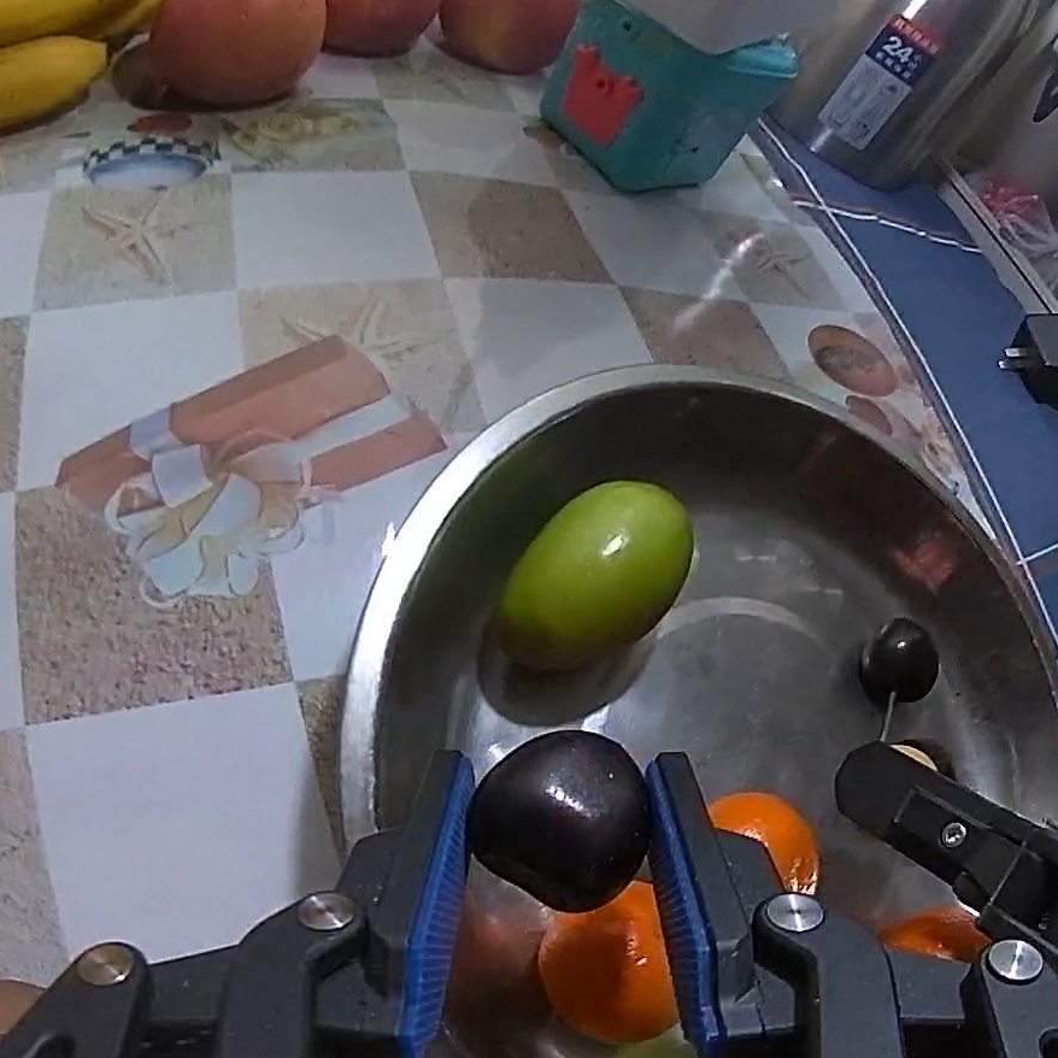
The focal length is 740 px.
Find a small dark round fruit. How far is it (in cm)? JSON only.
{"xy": [560, 820], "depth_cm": 10.5}
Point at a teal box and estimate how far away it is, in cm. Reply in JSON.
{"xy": [647, 106], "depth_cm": 25.4}
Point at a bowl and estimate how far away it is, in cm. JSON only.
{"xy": [828, 536], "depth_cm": 23.7}
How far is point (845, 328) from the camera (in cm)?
30.7
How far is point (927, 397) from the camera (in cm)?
31.0
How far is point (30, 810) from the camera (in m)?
0.128
